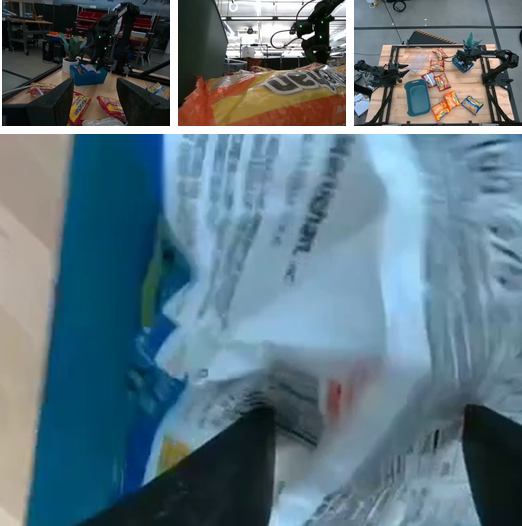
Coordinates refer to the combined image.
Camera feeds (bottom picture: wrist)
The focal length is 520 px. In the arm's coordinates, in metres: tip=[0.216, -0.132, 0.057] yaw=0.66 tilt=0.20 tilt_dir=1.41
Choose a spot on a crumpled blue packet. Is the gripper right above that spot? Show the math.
Crumpled blue packet: pixel (378, 253)
Going straight down, the gripper lands at: (377, 425)
Offset right in the image ≈ -0.004 m
Offset up in the image ≈ 0.036 m
Image right, in the arm's axes = (cos(yaw), sin(yaw)) = (cos(0.66), sin(0.66)) = (0.790, 0.613)
Image up, in the arm's axes = (-sin(yaw), cos(yaw)) = (-0.613, 0.790)
Move = offset right × image right + offset up × image up = -0.004 × (0.790, 0.613) + 0.036 × (-0.613, 0.790) = (-0.025, 0.026) m
Goal = tip + move = (0.216, -0.132) + (-0.025, 0.026) = (0.191, -0.106) m
Distance to move = √((-0.025)² + 0.026²) = 0.036 m
Lined up (within 0.02 m)? 0.036 ≥ 0.02, so no
